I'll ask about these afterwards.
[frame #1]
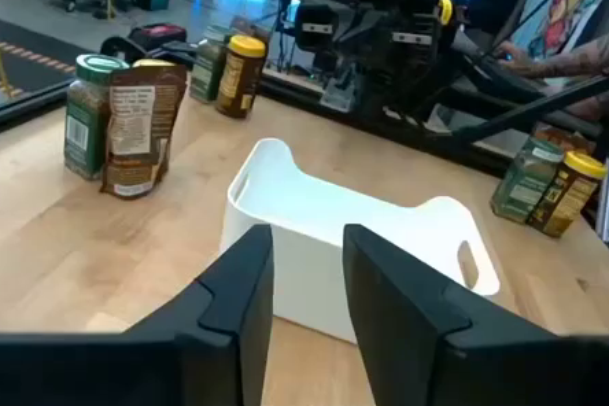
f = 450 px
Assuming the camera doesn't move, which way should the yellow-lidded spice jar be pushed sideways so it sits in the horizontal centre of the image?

left

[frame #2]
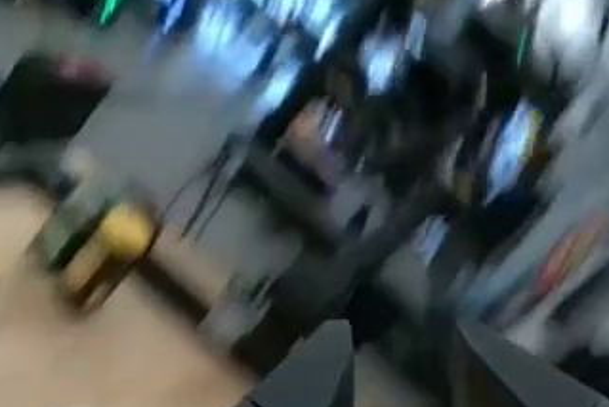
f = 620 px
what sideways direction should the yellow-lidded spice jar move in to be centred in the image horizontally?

right

